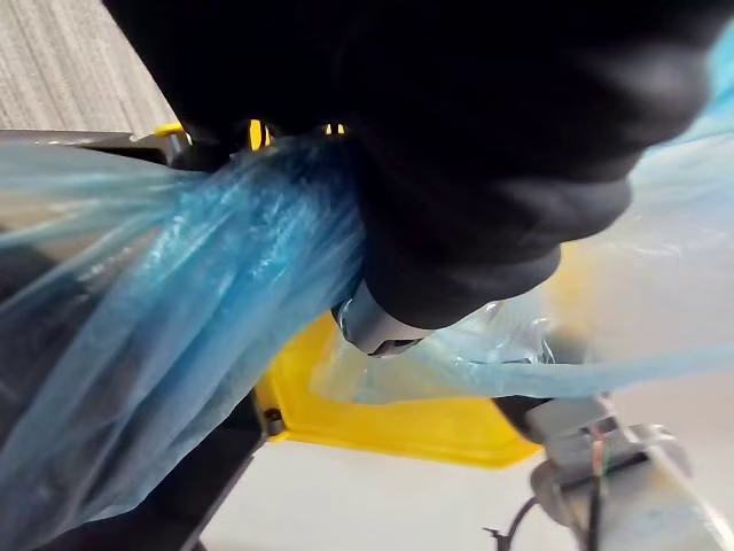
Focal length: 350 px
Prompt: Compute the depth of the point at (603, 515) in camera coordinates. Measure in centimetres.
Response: 14.2 centimetres.

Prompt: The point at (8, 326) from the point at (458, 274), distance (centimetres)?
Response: 9.3 centimetres.

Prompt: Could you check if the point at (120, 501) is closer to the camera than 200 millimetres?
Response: Yes.

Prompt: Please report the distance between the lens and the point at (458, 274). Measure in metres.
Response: 0.071 metres.

